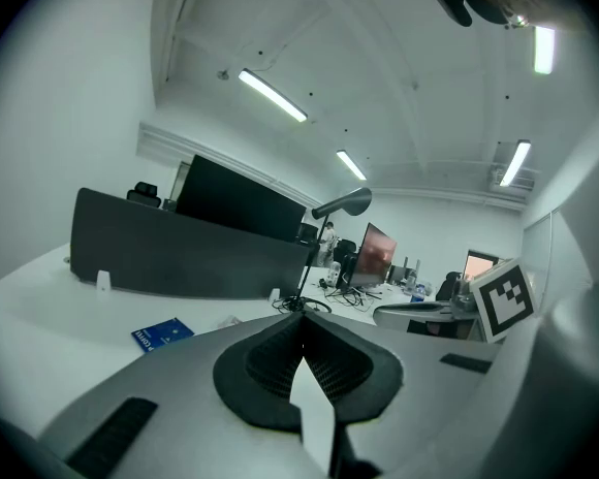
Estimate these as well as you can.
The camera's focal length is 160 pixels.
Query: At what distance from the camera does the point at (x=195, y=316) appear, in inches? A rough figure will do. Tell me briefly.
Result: The depth is 14 in.
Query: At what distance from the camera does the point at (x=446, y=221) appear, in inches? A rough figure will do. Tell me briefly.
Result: The depth is 113 in.
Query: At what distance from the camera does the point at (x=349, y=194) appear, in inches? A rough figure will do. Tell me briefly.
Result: The depth is 26 in.
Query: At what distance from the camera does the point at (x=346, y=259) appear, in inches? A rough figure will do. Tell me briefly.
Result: The depth is 39 in.
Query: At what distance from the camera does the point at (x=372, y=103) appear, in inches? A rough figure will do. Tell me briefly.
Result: The depth is 77 in.
